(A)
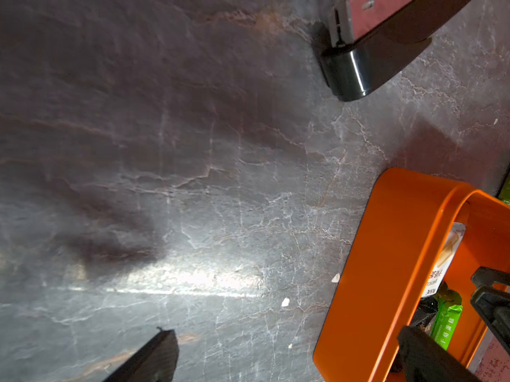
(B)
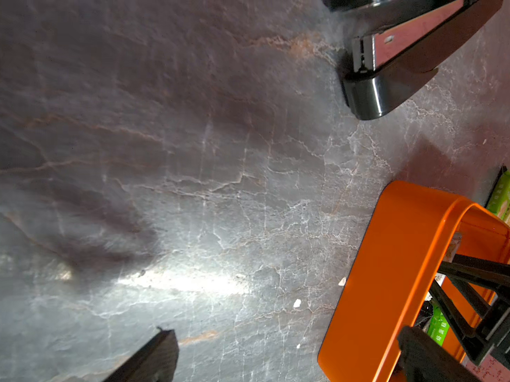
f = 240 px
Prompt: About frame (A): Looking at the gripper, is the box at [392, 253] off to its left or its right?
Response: right

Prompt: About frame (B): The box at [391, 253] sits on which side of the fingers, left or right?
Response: right

